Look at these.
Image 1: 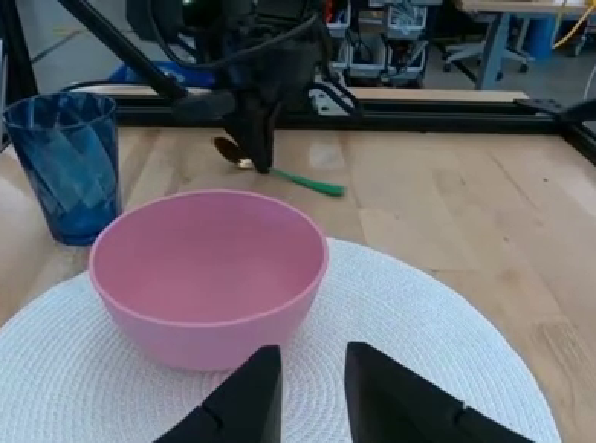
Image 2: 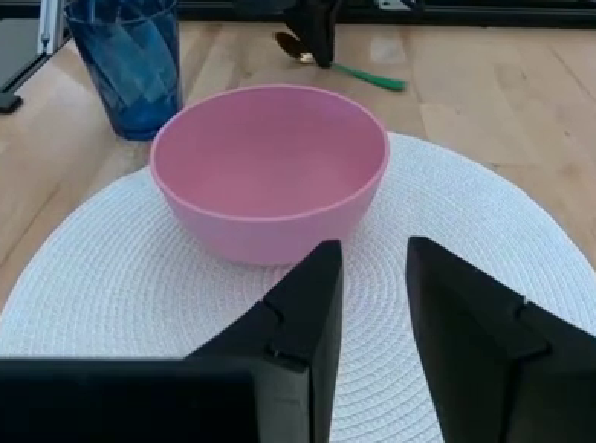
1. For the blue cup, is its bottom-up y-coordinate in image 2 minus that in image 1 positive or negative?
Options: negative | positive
positive
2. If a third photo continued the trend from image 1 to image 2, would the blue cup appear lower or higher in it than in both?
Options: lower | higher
higher
